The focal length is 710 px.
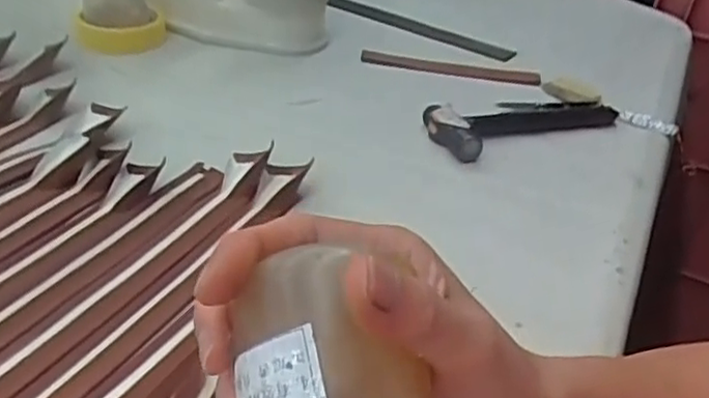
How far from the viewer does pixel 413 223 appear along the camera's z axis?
56.8cm

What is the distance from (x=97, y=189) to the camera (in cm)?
50.7

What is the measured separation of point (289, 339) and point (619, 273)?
35.2 centimetres

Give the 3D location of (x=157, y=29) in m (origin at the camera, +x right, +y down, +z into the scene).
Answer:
(-0.215, -0.184, 0.771)

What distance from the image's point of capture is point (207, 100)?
2.354 ft

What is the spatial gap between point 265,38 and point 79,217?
33.2 cm

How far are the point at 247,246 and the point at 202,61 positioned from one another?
0.563 metres

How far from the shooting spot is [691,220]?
1.209 meters

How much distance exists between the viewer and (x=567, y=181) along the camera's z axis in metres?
0.592

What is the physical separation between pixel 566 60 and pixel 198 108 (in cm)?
62.2

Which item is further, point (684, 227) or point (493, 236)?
point (684, 227)

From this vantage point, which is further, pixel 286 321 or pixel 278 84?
pixel 278 84

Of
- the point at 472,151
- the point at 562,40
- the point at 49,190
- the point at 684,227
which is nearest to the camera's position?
the point at 49,190

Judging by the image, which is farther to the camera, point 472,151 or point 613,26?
point 613,26

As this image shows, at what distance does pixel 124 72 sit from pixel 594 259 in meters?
0.486

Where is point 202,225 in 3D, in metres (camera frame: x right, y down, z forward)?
(-0.106, 0.018, 0.494)

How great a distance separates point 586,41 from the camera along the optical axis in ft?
3.637

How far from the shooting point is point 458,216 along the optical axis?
564 mm

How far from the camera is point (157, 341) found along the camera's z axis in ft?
1.297

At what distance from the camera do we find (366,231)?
0.254 metres

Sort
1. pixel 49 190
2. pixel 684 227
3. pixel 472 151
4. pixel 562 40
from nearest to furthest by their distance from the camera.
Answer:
pixel 49 190 < pixel 472 151 < pixel 562 40 < pixel 684 227

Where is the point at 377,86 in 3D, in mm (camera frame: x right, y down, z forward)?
(25, -120, 753)

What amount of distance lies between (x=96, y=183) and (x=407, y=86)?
0.359 m
